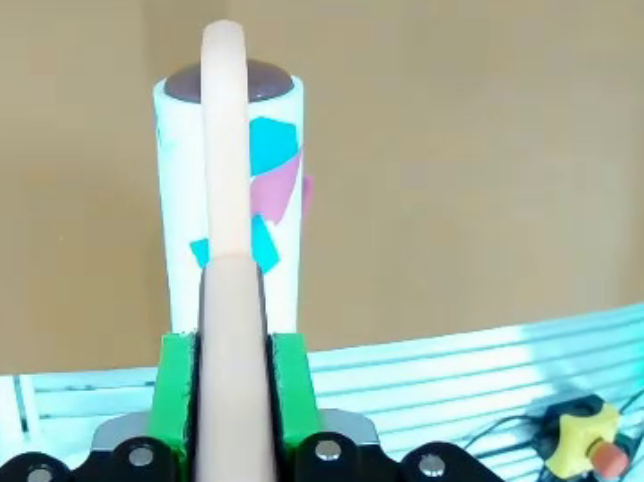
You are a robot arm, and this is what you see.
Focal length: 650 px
Operator: I'm checking: the lint roller at [230, 181] further than 8 cm from the camera?
A. No
B. Yes
Robot: B. Yes
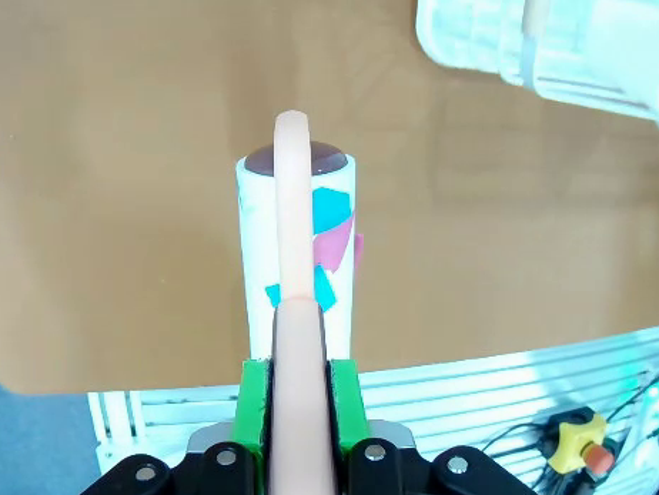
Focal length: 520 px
Operator: I'm checking: the point at [37, 248] further than 80 cm from the camera?
A. No
B. Yes
Robot: A. No
